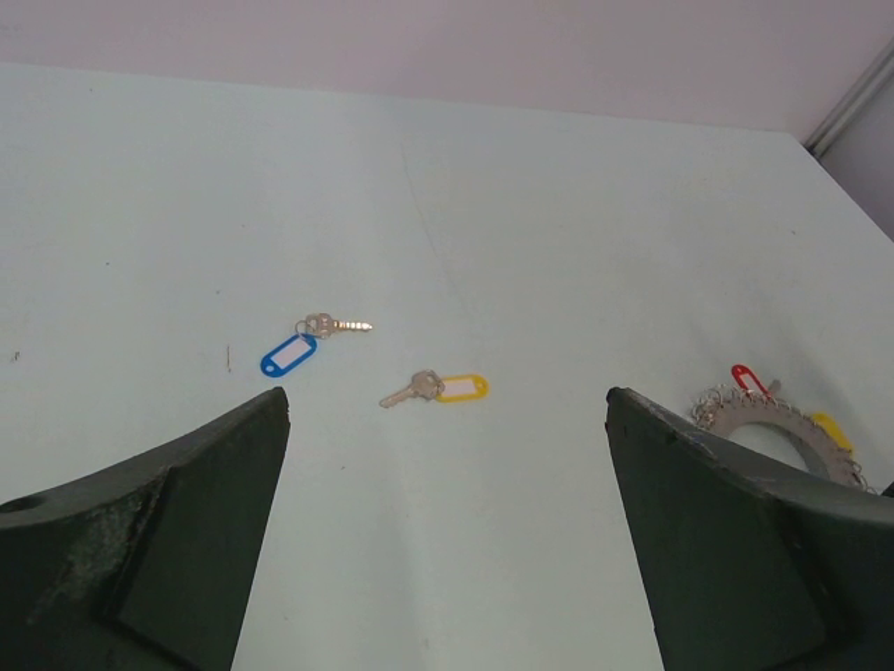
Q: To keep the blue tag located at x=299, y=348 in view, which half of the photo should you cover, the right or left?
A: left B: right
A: B
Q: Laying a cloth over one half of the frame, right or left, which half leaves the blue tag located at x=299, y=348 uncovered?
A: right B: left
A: A
